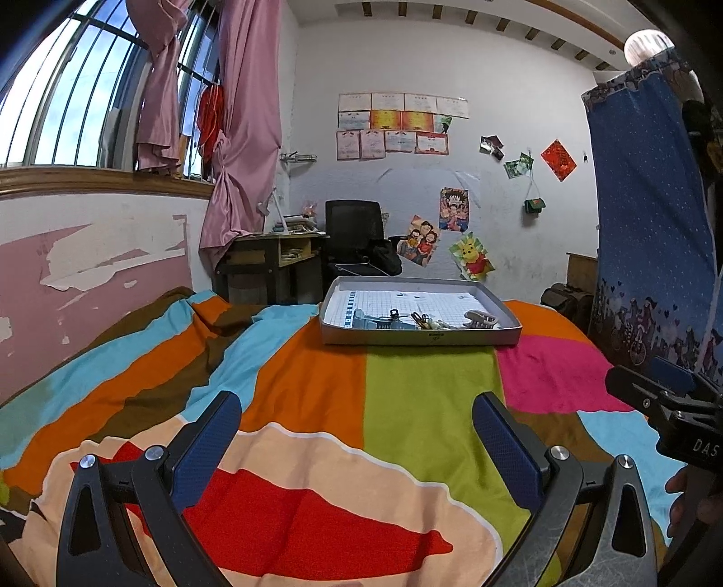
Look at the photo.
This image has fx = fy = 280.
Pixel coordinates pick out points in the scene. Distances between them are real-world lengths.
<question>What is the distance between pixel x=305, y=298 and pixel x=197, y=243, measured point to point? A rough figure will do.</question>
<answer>around 139 cm</answer>
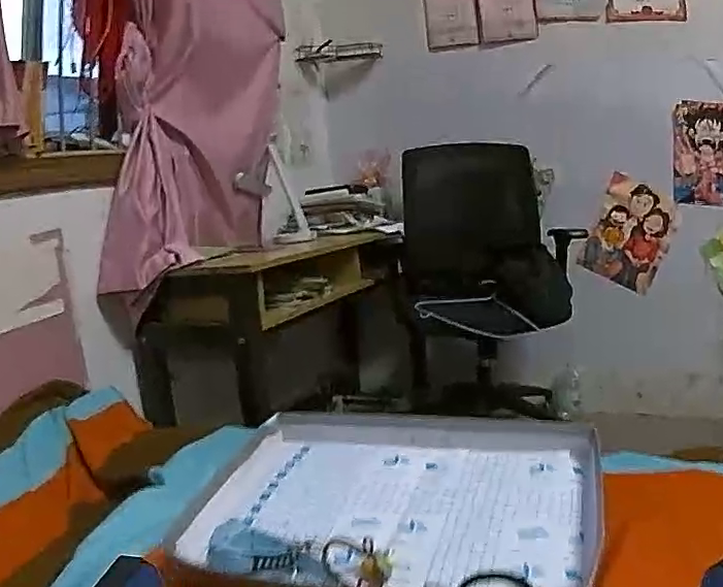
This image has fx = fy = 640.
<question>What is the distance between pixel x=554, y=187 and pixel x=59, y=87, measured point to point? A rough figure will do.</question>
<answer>around 161 cm</answer>
